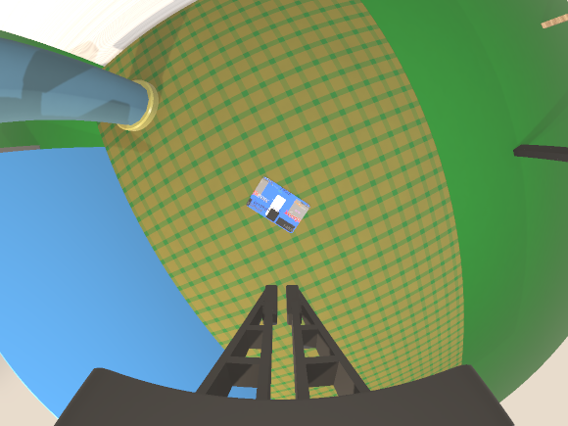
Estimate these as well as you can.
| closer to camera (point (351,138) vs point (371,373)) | Point (351,138) |
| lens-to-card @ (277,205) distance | 36.3 centimeters |
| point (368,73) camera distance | 31.2 centimeters |
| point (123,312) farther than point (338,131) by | 15.3 centimeters |
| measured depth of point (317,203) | 36.2 centimeters |
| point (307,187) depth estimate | 35.7 centimeters |
